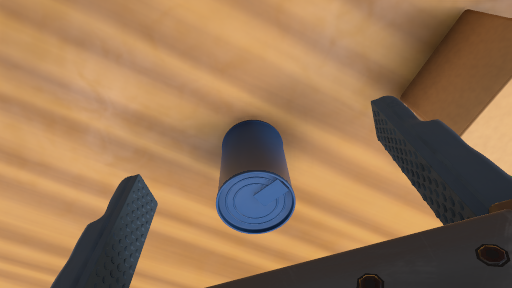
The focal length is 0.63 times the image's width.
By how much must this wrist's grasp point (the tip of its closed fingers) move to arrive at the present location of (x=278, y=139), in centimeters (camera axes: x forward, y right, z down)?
(15.2, 2.1, -1.0)

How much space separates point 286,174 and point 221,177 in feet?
0.169

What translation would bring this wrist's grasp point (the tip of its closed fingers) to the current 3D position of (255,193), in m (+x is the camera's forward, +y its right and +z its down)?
(0.097, -0.001, 0.032)

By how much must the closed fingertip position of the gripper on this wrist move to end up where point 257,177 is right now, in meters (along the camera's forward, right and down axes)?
(0.090, 0.001, 0.019)

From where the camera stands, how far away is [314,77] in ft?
0.977

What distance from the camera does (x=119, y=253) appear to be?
12.3 centimetres

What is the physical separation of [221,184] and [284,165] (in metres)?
0.055

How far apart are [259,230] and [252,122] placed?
0.101 metres

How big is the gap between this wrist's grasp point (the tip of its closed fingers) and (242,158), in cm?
10.4

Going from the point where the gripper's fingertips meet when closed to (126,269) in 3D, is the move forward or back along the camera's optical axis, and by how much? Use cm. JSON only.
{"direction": "back", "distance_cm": 3.0}

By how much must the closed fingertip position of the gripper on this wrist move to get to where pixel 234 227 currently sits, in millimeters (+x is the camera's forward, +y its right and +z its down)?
(110, -17, 62)

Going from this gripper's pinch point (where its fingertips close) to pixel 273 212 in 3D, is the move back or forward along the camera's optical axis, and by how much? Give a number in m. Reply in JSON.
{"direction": "forward", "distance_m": 0.107}

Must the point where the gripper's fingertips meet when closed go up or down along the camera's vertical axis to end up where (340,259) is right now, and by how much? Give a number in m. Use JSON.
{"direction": "down", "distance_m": 0.017}

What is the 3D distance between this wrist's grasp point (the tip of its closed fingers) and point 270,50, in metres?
0.157

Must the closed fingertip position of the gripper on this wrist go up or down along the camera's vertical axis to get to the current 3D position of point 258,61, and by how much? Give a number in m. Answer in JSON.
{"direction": "up", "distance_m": 0.078}

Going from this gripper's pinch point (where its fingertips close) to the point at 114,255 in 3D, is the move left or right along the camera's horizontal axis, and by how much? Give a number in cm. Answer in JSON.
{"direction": "left", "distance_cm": 5.2}

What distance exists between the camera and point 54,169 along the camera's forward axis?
0.335m

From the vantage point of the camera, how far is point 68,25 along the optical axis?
268 millimetres

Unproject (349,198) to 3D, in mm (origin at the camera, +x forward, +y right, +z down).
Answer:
(368, 105, 61)

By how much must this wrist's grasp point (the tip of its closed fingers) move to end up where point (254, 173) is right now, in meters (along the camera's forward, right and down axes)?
(0.084, -0.001, 0.016)
